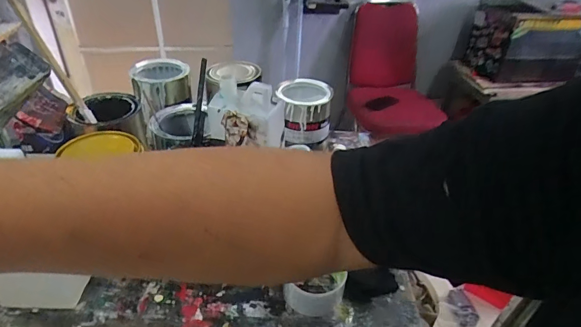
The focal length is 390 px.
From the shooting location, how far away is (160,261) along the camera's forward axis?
0.638 feet

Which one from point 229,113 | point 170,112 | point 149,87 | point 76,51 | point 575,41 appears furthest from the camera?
point 76,51

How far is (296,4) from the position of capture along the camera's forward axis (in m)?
1.818

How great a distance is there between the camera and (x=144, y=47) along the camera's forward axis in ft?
6.387

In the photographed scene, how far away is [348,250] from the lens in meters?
0.254

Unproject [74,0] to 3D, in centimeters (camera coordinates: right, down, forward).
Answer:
(-98.3, -74.3, 176.4)

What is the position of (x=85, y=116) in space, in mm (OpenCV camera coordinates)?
(-324, -74, 615)

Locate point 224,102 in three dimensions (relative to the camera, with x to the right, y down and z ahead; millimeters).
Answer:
(-90, -83, 528)

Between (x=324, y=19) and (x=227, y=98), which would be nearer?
(x=227, y=98)

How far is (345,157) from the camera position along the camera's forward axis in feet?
0.893

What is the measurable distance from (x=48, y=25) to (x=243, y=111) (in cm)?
183.4

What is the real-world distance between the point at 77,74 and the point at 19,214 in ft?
7.163

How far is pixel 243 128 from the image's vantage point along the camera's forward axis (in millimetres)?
499

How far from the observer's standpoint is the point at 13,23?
5.275ft

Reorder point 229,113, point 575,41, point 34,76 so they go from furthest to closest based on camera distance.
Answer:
point 575,41
point 229,113
point 34,76

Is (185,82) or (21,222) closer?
(21,222)

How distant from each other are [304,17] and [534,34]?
108.6cm

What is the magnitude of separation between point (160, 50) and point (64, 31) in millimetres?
456

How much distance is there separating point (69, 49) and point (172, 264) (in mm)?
2126

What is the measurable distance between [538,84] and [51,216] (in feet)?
7.047

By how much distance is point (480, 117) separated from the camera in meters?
0.262

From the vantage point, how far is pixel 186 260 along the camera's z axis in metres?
0.199

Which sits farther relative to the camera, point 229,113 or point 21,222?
point 229,113
